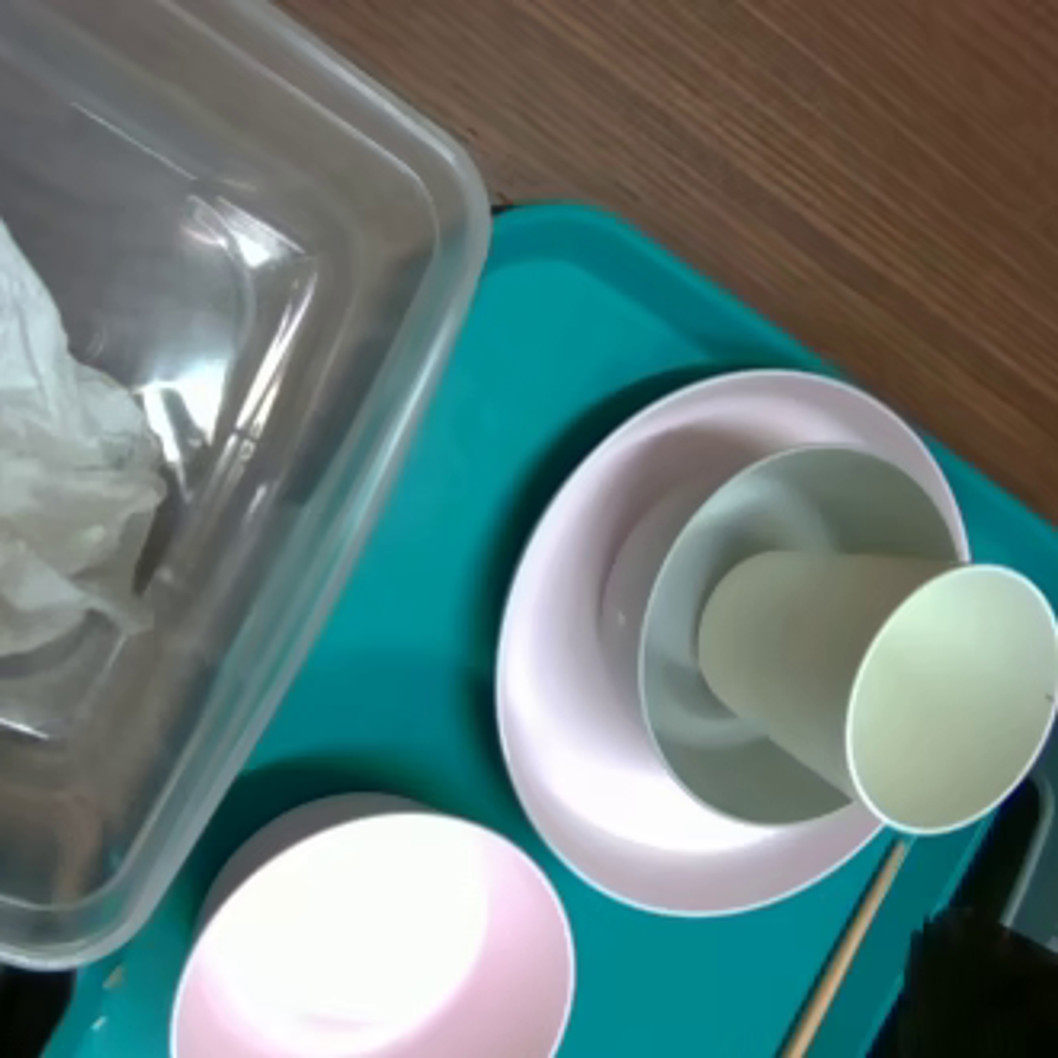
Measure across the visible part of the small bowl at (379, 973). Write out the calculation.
Physical span ≈ 11.6 cm
Opposite edges: (184, 974), (572, 974)
Span in pixels = 572 − 184 = 388 px
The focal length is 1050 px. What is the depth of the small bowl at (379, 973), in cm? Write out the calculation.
Depth = focal length × physical span ÷ span in pixels = 1050 × 11.6 ÷ 388 = 31.4 cm
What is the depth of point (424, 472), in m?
0.322
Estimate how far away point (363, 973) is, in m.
0.335
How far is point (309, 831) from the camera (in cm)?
29.4
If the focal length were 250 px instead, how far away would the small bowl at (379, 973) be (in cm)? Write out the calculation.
Depth = focal length × physical span ÷ span in pixels = 250 × 11.6 ÷ 388 = 7.5 cm
